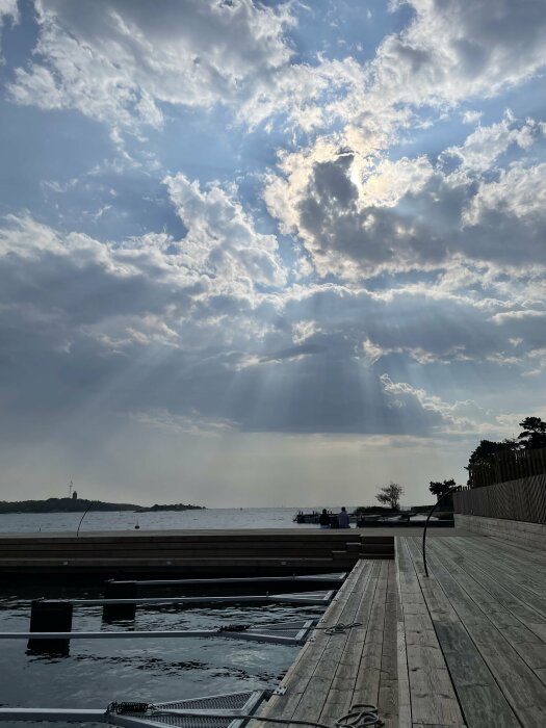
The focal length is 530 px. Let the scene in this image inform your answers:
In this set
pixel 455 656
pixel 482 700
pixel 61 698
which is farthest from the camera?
pixel 61 698

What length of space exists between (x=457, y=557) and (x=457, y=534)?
11.2 m

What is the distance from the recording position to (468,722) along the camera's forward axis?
122 inches

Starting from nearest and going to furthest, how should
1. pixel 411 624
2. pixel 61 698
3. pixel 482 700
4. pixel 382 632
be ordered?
pixel 482 700
pixel 411 624
pixel 382 632
pixel 61 698

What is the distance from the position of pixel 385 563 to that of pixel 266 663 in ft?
20.5

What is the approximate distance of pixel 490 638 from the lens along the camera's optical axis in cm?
491

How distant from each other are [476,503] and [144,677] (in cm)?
2028

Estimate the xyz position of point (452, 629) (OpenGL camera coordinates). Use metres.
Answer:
(1.81, -2.68, -5.32)

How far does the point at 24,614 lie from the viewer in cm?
1459

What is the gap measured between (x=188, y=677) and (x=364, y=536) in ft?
33.8

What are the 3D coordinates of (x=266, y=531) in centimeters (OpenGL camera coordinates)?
(-26, -705, -2214)

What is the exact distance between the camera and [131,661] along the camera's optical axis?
10195 mm

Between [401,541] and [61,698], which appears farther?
[401,541]

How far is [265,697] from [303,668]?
2.54ft

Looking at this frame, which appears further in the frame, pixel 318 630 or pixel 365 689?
pixel 318 630

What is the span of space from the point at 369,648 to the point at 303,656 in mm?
915

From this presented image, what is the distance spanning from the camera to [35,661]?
1073 centimetres

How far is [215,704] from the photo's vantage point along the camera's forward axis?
230 inches

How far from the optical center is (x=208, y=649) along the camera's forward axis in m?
11.0

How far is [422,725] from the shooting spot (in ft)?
10.1

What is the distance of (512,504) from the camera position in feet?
59.5

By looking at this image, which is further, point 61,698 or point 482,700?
point 61,698

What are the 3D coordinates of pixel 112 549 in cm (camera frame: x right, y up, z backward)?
(-586, -679, -1930)
